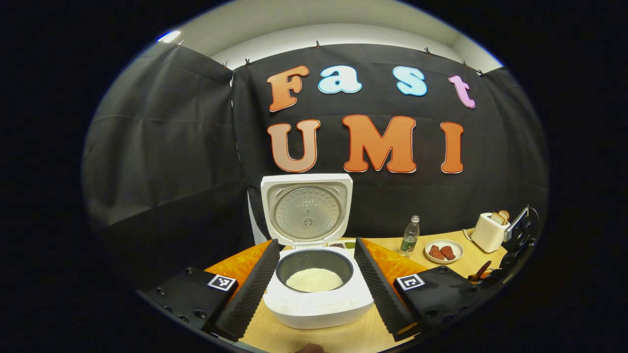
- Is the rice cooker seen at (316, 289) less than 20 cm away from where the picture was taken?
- no
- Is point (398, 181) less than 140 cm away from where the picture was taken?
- yes
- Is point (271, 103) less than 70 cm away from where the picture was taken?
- no
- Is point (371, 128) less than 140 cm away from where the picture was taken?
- yes
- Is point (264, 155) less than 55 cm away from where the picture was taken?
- no
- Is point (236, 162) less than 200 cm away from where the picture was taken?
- yes
